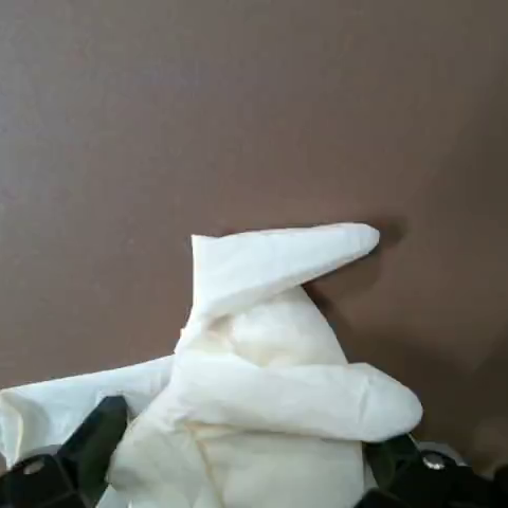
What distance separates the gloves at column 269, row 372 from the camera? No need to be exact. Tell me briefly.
I'd estimate 11 cm.
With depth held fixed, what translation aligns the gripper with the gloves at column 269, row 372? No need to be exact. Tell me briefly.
You'd go 1 cm right and 3 cm up.
